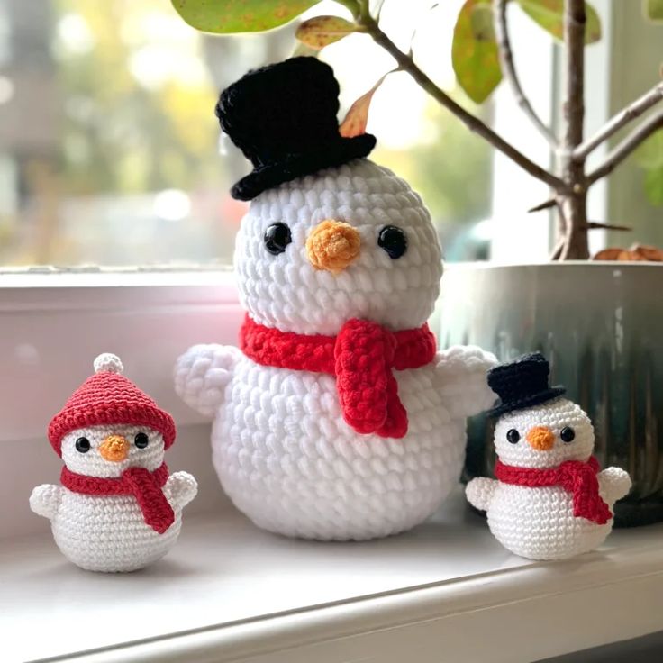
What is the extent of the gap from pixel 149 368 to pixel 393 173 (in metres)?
0.23

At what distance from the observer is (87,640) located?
0.41 meters

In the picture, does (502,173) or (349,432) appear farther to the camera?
(502,173)

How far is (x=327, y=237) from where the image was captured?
50 centimetres

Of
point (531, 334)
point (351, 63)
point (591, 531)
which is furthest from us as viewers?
point (351, 63)

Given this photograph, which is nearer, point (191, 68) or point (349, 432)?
point (349, 432)

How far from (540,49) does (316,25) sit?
1.33 feet

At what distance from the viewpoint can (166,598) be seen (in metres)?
0.47

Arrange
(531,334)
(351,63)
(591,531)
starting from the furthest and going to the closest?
(351,63)
(531,334)
(591,531)

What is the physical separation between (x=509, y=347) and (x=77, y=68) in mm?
558

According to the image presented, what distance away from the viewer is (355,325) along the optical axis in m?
0.51

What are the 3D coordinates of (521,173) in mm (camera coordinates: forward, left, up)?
(926, -212, 177)

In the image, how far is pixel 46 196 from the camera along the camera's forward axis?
2.83 ft

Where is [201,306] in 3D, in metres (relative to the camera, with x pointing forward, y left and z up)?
(0.65, 0.10, 0.02)

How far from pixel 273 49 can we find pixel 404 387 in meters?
0.48

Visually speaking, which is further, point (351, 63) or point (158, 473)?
point (351, 63)

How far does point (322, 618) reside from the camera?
44 centimetres

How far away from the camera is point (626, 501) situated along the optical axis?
1.90 ft

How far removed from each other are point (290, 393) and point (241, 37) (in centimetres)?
49

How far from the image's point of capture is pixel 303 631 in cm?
44

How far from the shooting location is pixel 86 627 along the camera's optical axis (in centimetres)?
43

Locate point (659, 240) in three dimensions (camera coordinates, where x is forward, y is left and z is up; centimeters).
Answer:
(91, -36, 10)

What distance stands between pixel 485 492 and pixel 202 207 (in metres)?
0.49
